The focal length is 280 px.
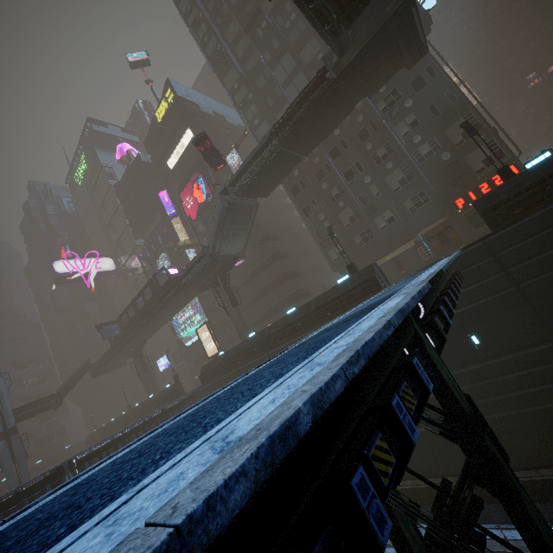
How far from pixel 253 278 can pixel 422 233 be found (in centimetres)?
2177

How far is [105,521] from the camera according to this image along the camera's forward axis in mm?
1321

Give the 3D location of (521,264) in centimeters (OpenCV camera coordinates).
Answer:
(1256, -60, 1418)

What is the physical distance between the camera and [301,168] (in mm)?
32375

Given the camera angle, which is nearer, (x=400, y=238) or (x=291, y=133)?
(x=291, y=133)

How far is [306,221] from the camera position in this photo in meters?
32.1

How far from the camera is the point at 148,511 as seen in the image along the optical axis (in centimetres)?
122

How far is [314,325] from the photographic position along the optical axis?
2231 centimetres

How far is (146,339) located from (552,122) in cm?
8492

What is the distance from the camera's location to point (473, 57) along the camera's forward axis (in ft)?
191

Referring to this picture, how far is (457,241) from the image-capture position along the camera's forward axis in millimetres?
25219

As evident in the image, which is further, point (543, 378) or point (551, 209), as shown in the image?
point (543, 378)

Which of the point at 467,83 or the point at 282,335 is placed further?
the point at 467,83

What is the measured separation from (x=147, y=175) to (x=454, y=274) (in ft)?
174

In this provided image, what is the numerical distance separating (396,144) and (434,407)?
27475mm

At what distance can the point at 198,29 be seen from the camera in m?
38.1

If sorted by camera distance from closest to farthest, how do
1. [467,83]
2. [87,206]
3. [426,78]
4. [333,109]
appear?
1. [333,109]
2. [426,78]
3. [467,83]
4. [87,206]

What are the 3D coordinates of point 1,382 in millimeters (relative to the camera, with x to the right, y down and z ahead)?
(-38817, 14930, 39000)

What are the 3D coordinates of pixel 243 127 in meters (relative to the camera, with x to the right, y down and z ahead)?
(-6.69, -29.99, 55.62)

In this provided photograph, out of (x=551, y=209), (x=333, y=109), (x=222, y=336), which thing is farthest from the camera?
(x=222, y=336)

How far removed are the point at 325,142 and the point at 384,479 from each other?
1248 inches

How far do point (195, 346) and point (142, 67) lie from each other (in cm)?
5087

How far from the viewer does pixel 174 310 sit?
39.8 m
